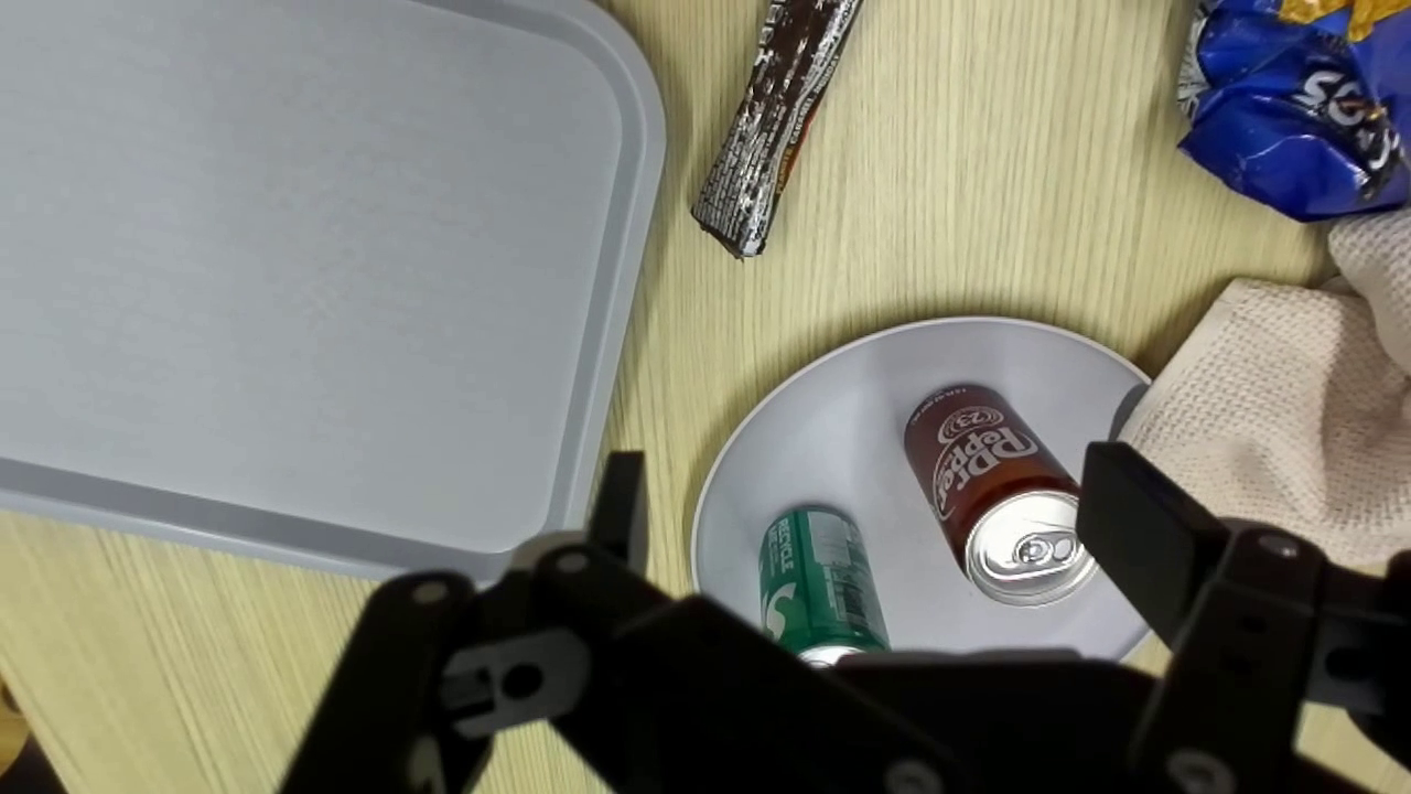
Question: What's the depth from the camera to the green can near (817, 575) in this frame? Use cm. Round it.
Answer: ~37 cm

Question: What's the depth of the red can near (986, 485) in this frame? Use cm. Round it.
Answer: ~32 cm

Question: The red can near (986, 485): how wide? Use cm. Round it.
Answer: ~5 cm

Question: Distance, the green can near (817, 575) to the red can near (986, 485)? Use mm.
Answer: ~94 mm

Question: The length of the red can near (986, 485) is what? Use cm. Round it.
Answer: ~11 cm

